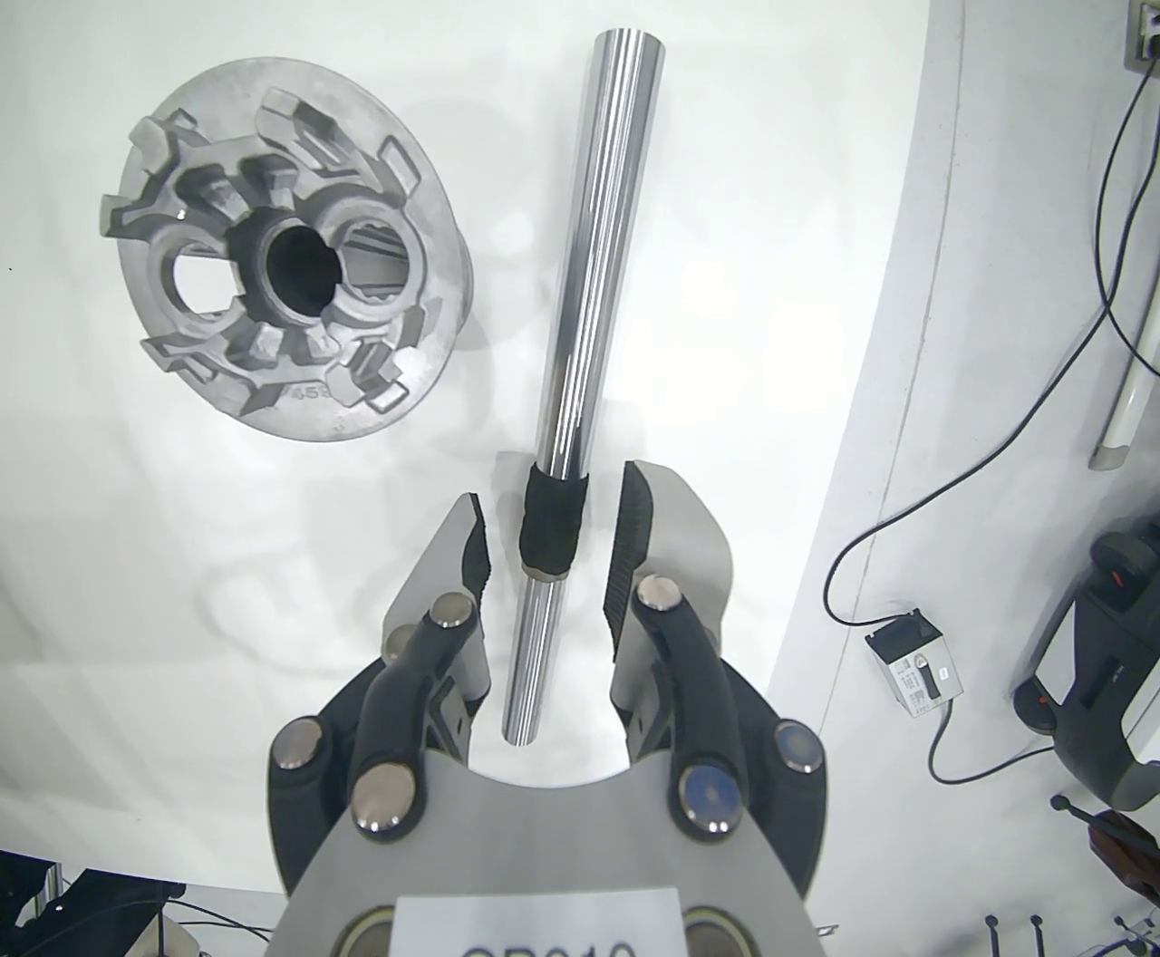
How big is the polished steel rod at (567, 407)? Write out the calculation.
Physical size ≈ 22.1 cm
Edges: (510, 744), (632, 29)
Apparent size = √((632 − 510)² + (744 − 29)²) = 725 px
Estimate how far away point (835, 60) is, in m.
0.10
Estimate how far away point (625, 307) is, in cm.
12.4
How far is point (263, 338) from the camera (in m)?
0.07
